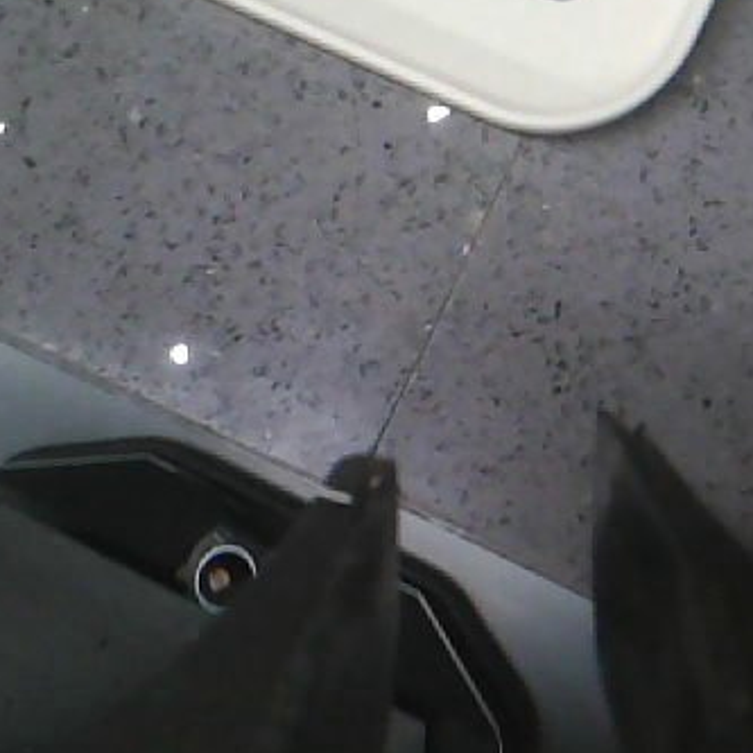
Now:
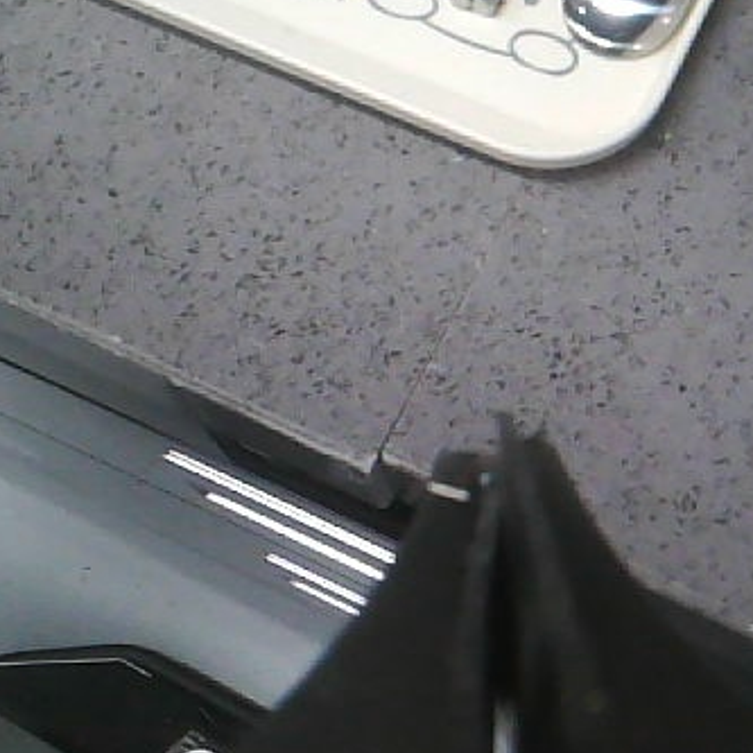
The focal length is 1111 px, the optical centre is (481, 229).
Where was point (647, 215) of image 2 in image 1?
[670, 186]
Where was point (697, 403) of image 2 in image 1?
[724, 422]
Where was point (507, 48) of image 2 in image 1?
out of view
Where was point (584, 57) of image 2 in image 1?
out of view
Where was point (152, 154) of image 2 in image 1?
[73, 110]
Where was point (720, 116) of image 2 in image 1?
out of view
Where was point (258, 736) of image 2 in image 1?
on the gripper
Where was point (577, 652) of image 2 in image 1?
on the gripper
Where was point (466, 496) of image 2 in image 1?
on the gripper
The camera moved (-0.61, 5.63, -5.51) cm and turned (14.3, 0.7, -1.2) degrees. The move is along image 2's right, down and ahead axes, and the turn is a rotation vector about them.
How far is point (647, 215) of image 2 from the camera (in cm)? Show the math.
Same point in image 1: (670, 186)
Lens distortion: small
With the camera's turn undone = (670, 186) rotated by (-14.3, -0.7, 1.2) degrees = (658, 471)
Disparity in y = 471 - 215 = 256 px
Pixels from centre = 471 - 229 = 242 px
Depth = (focal length * move down - pixels from centre * move ahead) / disparity = (1111 * 5.63 - 242 * (-5.51)) / 256 = (6254.93 - (-1333.42)) / 256 = 7588.35 / 256 = 29.6 cm
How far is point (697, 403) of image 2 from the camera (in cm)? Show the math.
Same point in image 1: (724, 422)
Lens distortion: small
With the camera's turn undone = (724, 422) rotated by (-14.3, -0.7, 1.2) degrees = (721, 732)
Disparity in y = 732 - 403 = 329 px
Pixels from centre = 732 - 229 = 503 px
Depth = (focal length * move down - pixels from centre * move ahead) / disparity = (1111 * 5.63 - 503 * (-5.51)) / 329 = (6254.93 - (-2771.53)) / 329 = 9026.46 / 329 = 27.4 cm
